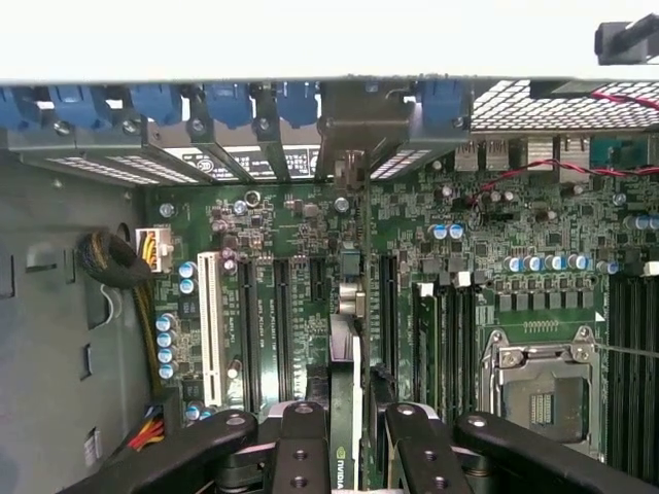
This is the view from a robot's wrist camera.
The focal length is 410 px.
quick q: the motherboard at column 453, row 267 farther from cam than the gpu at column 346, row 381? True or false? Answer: True
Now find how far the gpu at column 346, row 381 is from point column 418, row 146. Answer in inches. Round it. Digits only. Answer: 3
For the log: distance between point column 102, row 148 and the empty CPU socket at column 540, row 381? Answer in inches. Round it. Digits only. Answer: 10
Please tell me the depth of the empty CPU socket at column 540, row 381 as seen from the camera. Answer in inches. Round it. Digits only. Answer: 10
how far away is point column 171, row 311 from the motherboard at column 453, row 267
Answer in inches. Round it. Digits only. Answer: 7
